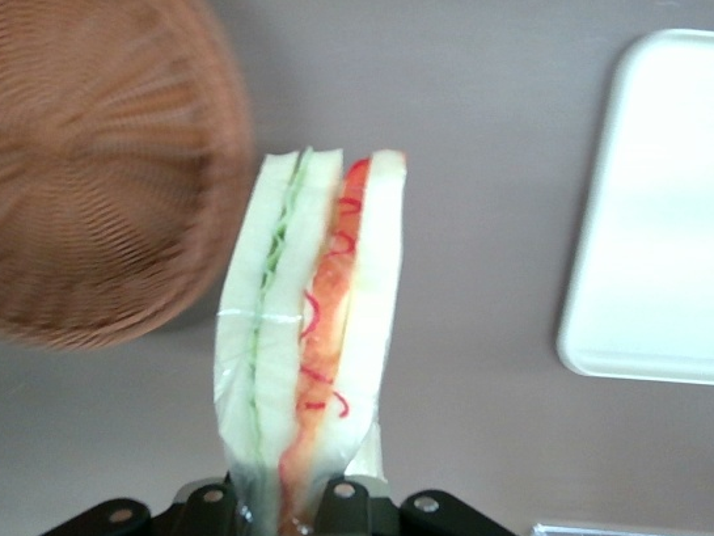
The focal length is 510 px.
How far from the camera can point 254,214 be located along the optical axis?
16.6cm

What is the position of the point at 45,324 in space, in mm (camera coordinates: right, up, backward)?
(-236, -43, -384)

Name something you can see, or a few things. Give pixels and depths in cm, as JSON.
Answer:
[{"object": "cream tray", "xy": [688, 205], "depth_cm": 38.6}, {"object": "basket", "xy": [74, 152], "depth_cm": 37.8}, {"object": "wrapped wedge", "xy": [315, 323], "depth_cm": 14.0}]

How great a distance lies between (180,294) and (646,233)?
35.8 cm

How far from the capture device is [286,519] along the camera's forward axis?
120 mm

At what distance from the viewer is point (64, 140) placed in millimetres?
376

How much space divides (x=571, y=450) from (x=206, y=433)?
1.103 ft

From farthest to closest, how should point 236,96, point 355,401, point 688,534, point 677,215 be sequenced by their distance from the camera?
point 688,534 → point 677,215 → point 236,96 → point 355,401

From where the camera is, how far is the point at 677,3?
34.8cm

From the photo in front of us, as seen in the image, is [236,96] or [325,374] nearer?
[325,374]

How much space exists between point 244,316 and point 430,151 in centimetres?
27.5

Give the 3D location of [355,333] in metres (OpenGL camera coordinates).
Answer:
(0.000, -0.018, -0.139)

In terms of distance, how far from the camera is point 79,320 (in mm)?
385

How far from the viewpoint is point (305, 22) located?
1.176 feet

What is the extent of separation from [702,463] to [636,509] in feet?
0.246

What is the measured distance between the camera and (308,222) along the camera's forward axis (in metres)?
0.160

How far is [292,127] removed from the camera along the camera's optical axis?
14.96 inches

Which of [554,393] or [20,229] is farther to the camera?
[554,393]
